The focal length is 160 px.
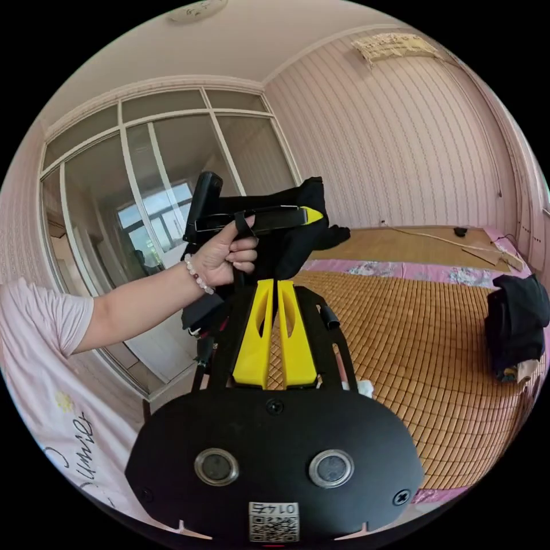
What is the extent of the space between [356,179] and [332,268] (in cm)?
119.5

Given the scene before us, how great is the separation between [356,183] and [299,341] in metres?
2.000

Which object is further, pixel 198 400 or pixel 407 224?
pixel 407 224

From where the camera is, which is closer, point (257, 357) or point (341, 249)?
point (257, 357)

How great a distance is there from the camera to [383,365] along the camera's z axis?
0.398 metres

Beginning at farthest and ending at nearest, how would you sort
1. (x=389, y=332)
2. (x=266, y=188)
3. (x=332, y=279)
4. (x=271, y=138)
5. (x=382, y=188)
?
1. (x=266, y=188)
2. (x=271, y=138)
3. (x=382, y=188)
4. (x=332, y=279)
5. (x=389, y=332)

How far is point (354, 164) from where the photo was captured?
1361mm

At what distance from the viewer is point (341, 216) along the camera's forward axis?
183.9 centimetres

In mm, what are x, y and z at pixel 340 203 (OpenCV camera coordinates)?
(769, -950, 1758)

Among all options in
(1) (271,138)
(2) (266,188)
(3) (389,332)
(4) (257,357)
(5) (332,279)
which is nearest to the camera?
(4) (257,357)

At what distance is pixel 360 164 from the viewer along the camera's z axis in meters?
1.325

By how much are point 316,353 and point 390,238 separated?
5.053ft

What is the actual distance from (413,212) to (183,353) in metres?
2.833

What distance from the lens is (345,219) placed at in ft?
5.965

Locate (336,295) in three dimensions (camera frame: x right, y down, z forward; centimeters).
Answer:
(31.4, 7.4, 81.7)

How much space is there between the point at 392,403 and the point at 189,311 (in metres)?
0.991

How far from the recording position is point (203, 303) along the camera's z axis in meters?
0.849

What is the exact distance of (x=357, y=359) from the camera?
1.503ft

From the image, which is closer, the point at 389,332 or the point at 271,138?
the point at 389,332

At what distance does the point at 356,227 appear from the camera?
1782 millimetres

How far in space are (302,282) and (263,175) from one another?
7.053 ft

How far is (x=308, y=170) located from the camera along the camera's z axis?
177.6 cm

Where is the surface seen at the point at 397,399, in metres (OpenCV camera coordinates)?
(0.323, 0.316, 0.285)
